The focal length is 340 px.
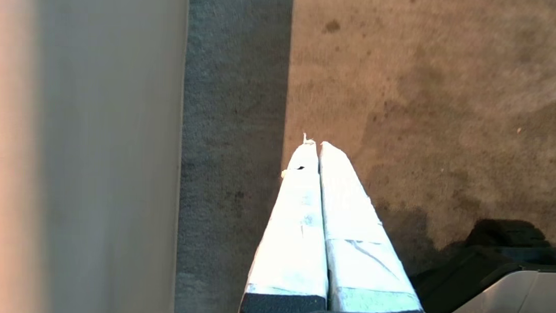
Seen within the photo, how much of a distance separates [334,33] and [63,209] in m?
0.49

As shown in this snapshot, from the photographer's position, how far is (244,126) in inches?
22.91

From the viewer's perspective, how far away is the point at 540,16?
21.42 inches

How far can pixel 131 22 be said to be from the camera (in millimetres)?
252

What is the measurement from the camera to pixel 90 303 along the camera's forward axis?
211mm

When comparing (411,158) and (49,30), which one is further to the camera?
(411,158)

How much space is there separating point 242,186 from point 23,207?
426 millimetres

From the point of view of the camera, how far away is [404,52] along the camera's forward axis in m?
0.56

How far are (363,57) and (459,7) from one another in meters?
0.18

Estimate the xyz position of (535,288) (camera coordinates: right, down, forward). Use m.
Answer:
(0.264, 0.135, 0.325)

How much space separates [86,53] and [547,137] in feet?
2.21

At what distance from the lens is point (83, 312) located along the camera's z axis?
20.5 centimetres

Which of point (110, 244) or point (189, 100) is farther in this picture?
point (189, 100)

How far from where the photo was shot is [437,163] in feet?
1.86

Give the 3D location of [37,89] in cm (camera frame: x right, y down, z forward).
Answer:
(-11.9, -3.3, 16.8)

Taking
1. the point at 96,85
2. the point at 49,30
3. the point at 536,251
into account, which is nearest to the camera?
the point at 49,30

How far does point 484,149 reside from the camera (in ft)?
1.84

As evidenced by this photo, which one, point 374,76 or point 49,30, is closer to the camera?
point 49,30

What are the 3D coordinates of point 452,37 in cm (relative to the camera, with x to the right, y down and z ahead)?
(29.2, -19.8, 55.4)

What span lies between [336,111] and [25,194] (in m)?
0.47

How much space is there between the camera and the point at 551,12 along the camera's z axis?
1.780 feet

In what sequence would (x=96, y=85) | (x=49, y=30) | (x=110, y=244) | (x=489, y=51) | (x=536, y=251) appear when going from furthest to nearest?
(x=489, y=51) → (x=536, y=251) → (x=110, y=244) → (x=96, y=85) → (x=49, y=30)

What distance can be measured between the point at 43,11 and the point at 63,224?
0.11 m
